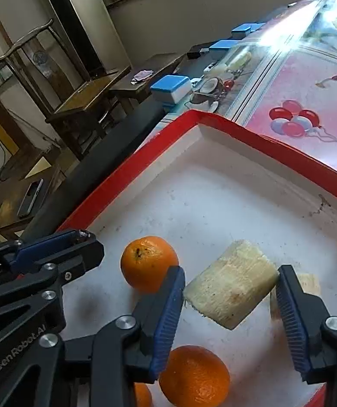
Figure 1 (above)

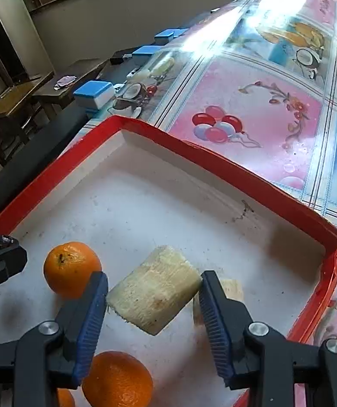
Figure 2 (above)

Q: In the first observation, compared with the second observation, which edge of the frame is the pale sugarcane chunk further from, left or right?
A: left
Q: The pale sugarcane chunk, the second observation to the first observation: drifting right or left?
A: right
